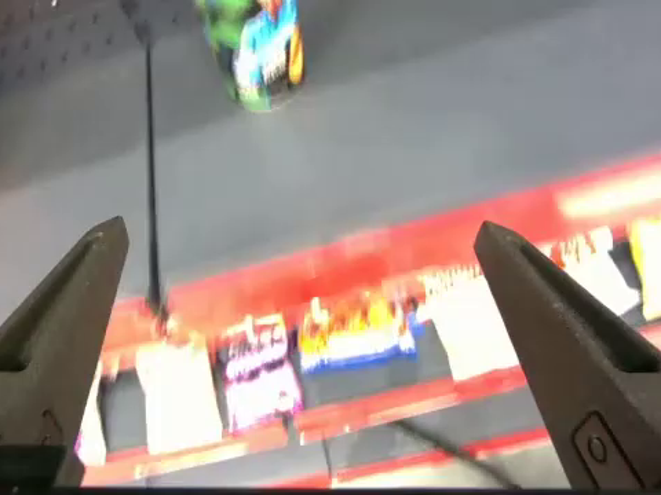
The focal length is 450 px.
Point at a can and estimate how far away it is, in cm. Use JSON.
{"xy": [251, 26], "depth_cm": 30.1}
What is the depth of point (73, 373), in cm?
9.1
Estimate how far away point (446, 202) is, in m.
0.273
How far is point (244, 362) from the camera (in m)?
0.672
